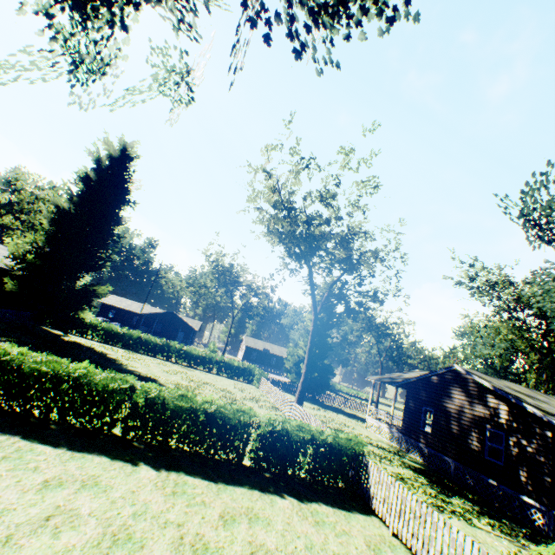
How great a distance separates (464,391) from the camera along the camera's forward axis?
58.3 feet

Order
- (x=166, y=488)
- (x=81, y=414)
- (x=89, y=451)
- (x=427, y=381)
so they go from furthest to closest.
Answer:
(x=427, y=381) → (x=81, y=414) → (x=89, y=451) → (x=166, y=488)

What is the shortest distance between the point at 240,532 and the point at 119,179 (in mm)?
29656

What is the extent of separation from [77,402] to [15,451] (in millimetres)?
1917

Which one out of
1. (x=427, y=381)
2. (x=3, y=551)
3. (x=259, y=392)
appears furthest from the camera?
(x=259, y=392)

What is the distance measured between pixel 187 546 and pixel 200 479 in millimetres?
2801

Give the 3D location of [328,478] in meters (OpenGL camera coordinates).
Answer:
(1.83, -7.22, -9.98)

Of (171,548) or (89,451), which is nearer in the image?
(171,548)

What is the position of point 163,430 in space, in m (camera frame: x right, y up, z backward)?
(-3.77, -5.06, -9.18)

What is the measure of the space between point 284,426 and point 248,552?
15.3 ft

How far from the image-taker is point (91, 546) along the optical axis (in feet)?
15.8

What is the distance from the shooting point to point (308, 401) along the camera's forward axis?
33.8 metres

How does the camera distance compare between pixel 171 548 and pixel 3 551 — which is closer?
pixel 3 551

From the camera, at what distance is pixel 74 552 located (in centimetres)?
461

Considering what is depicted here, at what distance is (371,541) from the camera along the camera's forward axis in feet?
24.8

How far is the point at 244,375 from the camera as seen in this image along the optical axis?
3419 centimetres

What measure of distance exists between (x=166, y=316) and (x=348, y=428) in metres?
44.4

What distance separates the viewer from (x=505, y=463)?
14.3 metres

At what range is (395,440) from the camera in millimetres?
24000

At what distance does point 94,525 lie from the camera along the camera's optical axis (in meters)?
5.31

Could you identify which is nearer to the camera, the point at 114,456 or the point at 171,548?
the point at 171,548

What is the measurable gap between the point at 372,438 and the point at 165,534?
823 inches

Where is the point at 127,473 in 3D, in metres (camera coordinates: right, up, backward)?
(-3.95, -5.18, -7.32)
